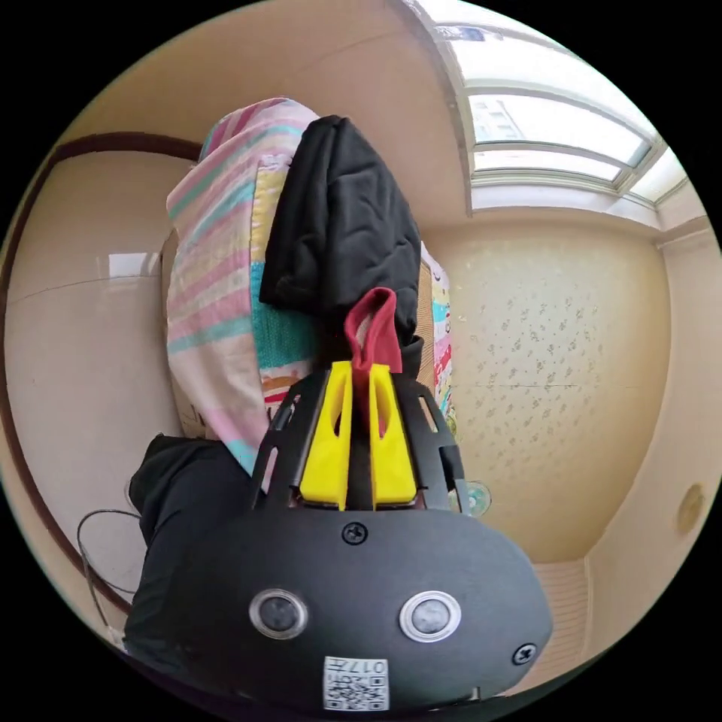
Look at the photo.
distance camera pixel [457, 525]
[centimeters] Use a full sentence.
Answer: From the viewpoint of this photo, pixel [457, 525] is 4.6 cm away.
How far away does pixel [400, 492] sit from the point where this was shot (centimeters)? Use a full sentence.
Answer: The range from the camera to pixel [400, 492] is 6.3 cm.
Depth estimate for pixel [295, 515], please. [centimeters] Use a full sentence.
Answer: Looking through the camera, pixel [295, 515] is about 4.9 cm away.
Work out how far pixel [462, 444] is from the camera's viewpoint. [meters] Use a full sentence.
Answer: In this image, the depth of pixel [462, 444] is roughly 1.773 m.
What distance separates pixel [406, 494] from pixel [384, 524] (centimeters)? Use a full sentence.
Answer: The direct distance between pixel [406, 494] and pixel [384, 524] works out to 1.6 cm.
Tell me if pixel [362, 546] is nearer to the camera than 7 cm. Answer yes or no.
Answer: yes
